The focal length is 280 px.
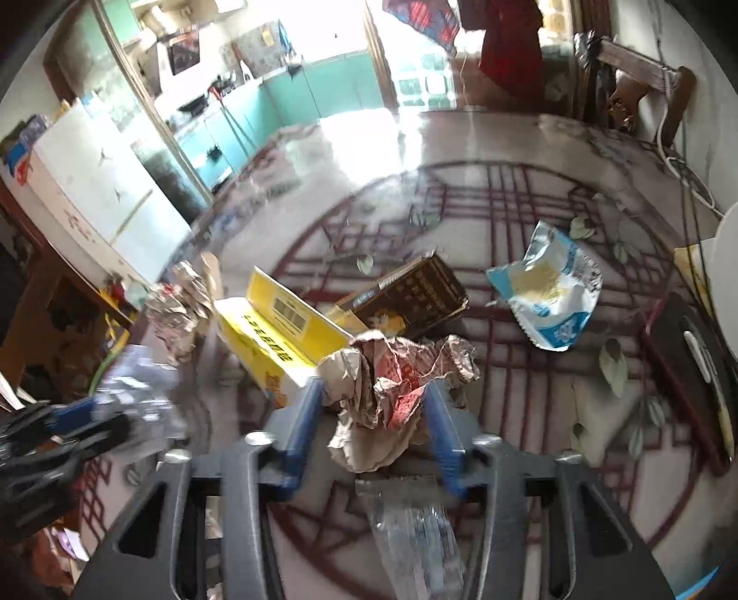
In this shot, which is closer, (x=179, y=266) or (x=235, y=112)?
(x=179, y=266)

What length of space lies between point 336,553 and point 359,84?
2.67 m

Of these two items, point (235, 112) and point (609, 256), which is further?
point (235, 112)

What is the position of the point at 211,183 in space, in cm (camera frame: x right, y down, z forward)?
(-115.2, -93.6, 169.0)

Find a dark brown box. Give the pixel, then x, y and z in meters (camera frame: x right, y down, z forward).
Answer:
(415, 295), at (0.028, -0.010, 0.176)

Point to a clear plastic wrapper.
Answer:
(415,526)

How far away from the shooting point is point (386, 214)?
270 mm

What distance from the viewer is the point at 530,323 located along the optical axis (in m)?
0.16

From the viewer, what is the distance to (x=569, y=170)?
0.25 m

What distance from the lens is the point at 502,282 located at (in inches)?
6.92

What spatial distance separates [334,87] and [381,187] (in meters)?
2.41

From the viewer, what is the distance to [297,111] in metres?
2.13

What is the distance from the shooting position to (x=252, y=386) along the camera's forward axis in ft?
0.67

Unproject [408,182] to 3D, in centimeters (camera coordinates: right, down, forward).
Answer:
(4.4, -14.3, 29.2)

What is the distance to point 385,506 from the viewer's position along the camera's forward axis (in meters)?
0.14

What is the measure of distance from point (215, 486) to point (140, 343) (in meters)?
0.33

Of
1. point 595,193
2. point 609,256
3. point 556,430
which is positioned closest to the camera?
point 556,430

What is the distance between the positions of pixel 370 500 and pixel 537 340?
140 millimetres

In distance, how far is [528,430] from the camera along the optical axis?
0.464 feet
